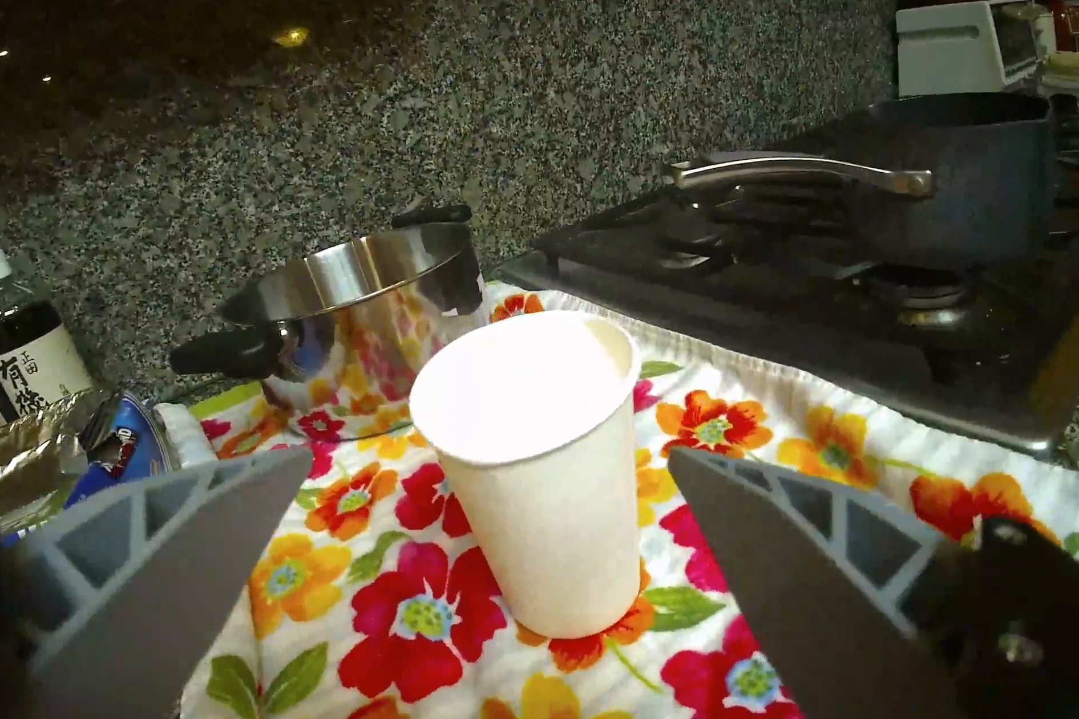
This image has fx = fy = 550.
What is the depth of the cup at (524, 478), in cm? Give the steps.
True size ≈ 12.3 cm
Opposite edges: (524, 624), (525, 314)
Size in pixels = √((525 − 524)² + (624 − 314)²) = 310 px
Distance from the camera = focal length × true size / size in pixels = 550 × 12.3 / 310 = 21.8 cm
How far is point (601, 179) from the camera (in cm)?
74.9
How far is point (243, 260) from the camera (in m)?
0.565
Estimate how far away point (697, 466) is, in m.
0.101
